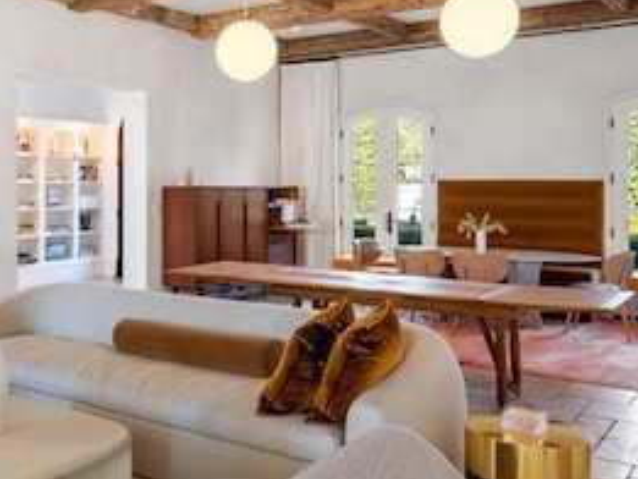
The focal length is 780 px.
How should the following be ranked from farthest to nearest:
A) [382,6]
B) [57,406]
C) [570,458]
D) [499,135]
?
[499,135] → [382,6] → [57,406] → [570,458]

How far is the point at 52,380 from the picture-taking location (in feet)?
12.1

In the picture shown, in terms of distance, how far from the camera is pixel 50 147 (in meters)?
9.57

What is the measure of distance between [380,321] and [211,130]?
5664 millimetres

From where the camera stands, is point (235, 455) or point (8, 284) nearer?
point (235, 455)

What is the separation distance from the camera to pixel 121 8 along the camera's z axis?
661cm

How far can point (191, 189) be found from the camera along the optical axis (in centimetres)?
772

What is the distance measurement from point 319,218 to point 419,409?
656cm

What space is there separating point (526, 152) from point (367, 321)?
6041 millimetres

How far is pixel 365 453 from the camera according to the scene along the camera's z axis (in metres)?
2.02

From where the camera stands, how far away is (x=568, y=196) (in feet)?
28.1

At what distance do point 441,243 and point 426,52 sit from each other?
7.00ft

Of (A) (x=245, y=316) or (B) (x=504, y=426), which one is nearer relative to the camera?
(B) (x=504, y=426)

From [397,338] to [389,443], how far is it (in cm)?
107

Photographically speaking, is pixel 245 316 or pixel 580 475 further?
pixel 245 316

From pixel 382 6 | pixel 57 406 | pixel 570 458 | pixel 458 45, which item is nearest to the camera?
pixel 570 458

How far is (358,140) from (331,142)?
12.3 inches

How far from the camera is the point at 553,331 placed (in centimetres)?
752

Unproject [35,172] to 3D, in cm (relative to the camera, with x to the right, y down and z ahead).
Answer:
(-361, -85, 941)

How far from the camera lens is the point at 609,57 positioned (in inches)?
327

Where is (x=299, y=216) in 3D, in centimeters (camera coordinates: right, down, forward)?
(-27, -29, 954)

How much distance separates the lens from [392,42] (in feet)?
28.6

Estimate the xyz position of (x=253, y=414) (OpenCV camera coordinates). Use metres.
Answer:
(-0.28, 0.69, 3.15)
